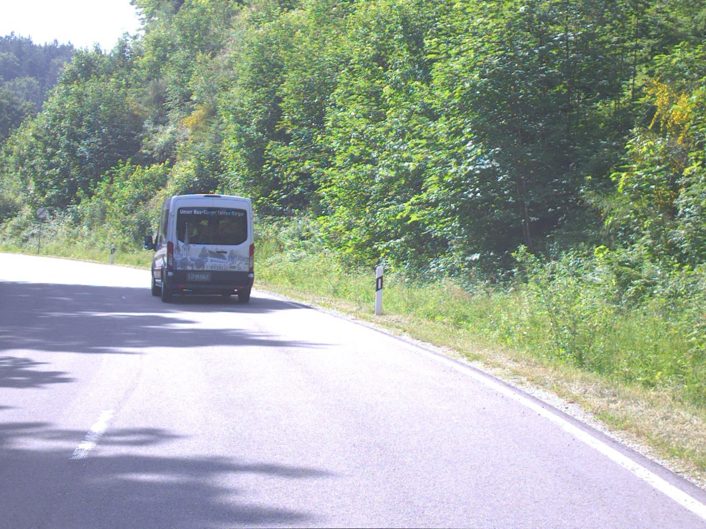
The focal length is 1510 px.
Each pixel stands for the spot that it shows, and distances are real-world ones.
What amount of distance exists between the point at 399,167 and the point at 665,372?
20313 mm

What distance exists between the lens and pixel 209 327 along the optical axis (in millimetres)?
25191

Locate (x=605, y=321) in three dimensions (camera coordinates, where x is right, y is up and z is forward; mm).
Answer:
(3628, -809, 21772)

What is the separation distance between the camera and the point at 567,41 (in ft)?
110

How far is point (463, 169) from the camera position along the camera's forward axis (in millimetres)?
32451

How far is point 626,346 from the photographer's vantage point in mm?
21554

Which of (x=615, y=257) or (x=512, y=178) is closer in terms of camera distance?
(x=615, y=257)

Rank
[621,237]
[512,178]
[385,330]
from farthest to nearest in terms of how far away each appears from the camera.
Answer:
[512,178] → [621,237] → [385,330]

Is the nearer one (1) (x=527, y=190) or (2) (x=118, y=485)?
(2) (x=118, y=485)

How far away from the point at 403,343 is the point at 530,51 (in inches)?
453

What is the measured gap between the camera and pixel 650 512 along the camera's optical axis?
8.55 m

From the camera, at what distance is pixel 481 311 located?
2916 centimetres

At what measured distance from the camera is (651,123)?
3076cm

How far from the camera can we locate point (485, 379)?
54.5ft

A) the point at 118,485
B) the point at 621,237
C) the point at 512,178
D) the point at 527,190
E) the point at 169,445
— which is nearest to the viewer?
the point at 118,485

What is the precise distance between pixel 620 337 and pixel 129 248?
52297 mm

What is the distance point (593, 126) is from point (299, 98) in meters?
23.6

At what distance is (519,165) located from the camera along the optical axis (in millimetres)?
31688

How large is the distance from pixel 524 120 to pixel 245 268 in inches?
269

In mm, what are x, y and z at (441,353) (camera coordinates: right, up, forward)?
(1179, -1177, 20053)

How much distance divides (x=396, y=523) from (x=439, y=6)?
32040mm

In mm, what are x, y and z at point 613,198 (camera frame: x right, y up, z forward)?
(4624, 1176, 26905)

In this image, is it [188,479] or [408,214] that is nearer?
[188,479]
